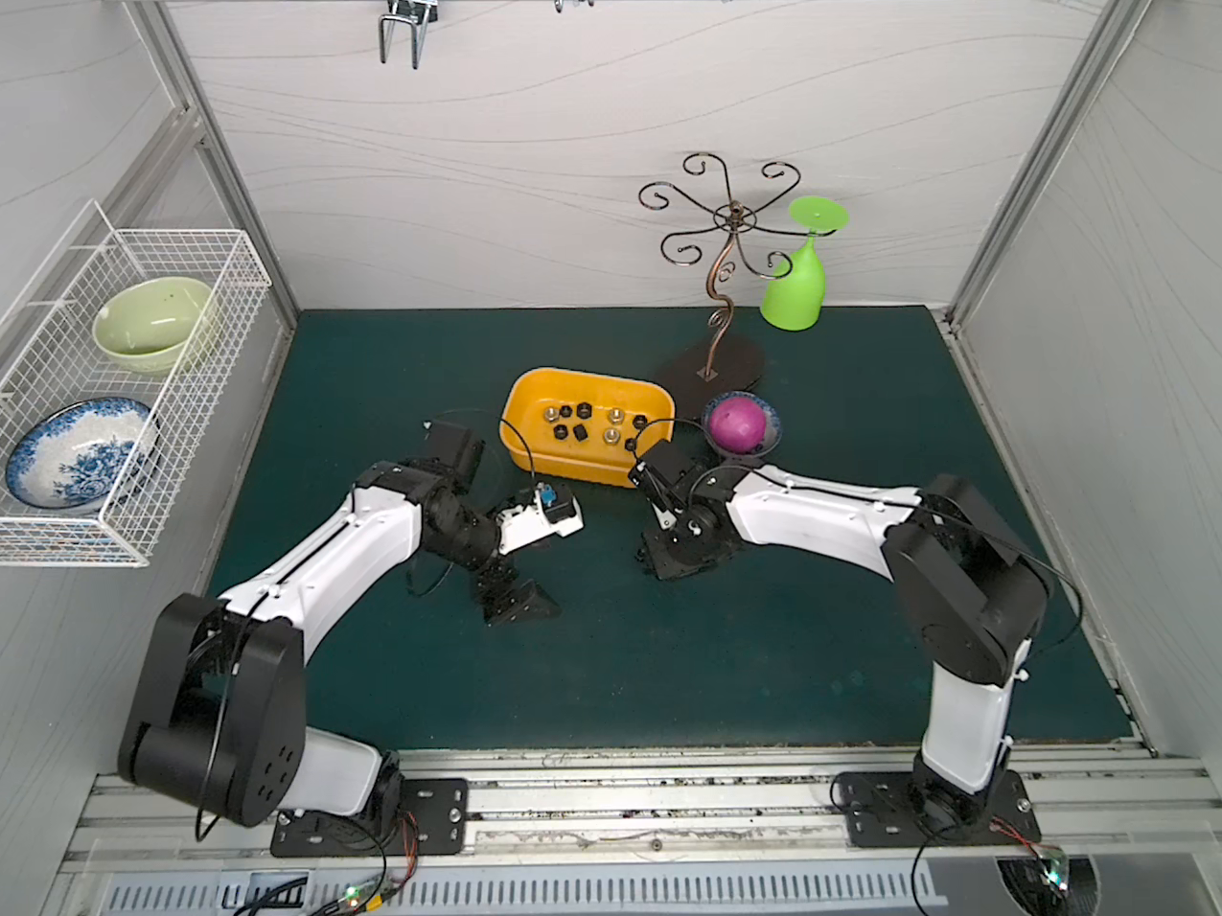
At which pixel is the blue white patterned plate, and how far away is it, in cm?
(86, 455), 65.5 cm
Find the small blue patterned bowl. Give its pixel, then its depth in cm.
(740, 423), 100.1 cm
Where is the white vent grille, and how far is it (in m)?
(677, 889), 0.715 m
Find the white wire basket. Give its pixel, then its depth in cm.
(61, 441), 64.4 cm
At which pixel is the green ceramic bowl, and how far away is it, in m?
(145, 329), 0.727 m
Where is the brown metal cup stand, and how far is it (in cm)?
(736, 221), 90.3 cm
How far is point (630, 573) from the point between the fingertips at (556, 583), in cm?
14.9
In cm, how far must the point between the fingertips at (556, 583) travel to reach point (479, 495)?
15.6
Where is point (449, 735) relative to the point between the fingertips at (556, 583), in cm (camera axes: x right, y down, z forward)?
-12.2, 17.2, -1.2
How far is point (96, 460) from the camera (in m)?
0.656
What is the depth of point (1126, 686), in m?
0.888
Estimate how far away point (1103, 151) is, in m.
0.931
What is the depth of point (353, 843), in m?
0.684
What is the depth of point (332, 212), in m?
1.104
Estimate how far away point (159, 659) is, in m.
0.440
